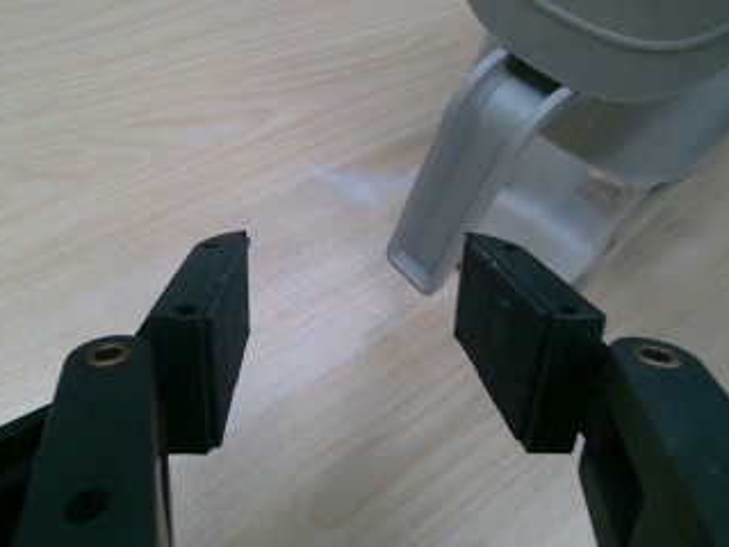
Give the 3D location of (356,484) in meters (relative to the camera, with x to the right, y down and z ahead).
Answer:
(-0.003, 0.062, 0.145)

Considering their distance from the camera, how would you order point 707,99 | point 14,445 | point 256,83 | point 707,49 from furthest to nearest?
1. point 256,83
2. point 707,99
3. point 707,49
4. point 14,445

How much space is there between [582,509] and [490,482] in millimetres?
29

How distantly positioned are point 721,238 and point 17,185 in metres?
0.317

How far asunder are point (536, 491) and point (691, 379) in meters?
0.099

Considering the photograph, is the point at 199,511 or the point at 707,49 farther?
the point at 199,511

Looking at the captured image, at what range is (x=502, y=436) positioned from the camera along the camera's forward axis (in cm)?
16.4

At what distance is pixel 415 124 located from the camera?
264 mm

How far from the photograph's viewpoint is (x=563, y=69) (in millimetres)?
116

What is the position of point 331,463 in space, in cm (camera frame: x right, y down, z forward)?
(-1.0, 5.7, 14.7)

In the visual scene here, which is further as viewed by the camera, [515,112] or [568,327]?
[515,112]

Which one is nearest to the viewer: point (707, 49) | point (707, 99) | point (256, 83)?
point (707, 49)

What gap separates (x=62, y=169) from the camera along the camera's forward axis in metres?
0.197

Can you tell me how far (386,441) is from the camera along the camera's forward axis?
0.155m

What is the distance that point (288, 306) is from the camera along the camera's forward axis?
0.178m

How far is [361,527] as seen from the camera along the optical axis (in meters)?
0.138

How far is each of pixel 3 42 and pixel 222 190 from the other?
15.8cm

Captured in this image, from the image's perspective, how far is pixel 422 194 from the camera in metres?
0.148

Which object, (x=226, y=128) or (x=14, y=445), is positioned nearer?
(x=14, y=445)

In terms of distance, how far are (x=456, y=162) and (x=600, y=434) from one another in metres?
0.082

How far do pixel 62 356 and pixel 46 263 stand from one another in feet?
0.132

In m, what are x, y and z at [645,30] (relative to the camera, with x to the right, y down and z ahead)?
(0.055, -0.048, 0.101)

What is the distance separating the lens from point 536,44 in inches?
4.61
